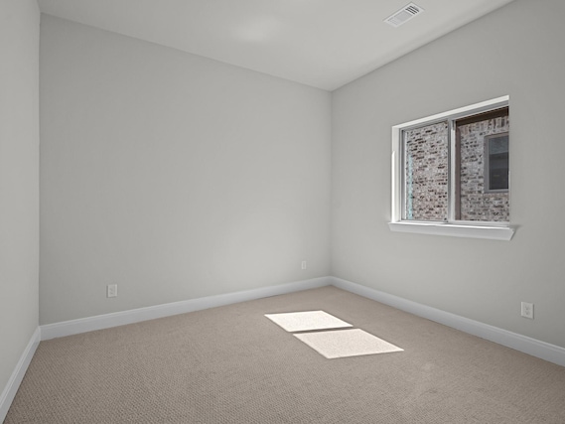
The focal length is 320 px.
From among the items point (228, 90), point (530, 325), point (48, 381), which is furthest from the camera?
point (228, 90)

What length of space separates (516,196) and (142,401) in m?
3.03

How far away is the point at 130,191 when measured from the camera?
10.1ft

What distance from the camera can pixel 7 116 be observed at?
1.82m

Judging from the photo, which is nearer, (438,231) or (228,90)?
(438,231)

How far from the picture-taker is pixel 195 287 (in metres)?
3.45

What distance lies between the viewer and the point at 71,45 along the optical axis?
280 cm

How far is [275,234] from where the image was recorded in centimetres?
405

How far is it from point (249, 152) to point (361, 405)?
2.85 m

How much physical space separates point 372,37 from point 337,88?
1.34m

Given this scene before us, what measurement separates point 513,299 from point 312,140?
2.88 metres

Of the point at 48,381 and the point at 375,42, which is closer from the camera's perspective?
the point at 48,381

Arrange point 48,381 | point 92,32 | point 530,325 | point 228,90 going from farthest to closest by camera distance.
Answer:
1. point 228,90
2. point 92,32
3. point 530,325
4. point 48,381

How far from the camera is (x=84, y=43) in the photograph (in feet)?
9.37

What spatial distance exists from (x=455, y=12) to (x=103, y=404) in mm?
3837

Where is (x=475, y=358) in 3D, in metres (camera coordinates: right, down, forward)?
(1.44, 1.10, 2.34)

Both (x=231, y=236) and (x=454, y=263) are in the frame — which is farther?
(x=231, y=236)

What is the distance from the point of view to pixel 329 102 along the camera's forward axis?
4500 millimetres

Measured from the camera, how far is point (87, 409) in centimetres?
178

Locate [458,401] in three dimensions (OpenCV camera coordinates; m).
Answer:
(1.03, 1.11, 1.83)

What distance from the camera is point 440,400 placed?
1847mm

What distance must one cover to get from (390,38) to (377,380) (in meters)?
3.01

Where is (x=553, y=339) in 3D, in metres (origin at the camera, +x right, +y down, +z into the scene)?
(2.00, 0.94, 2.30)
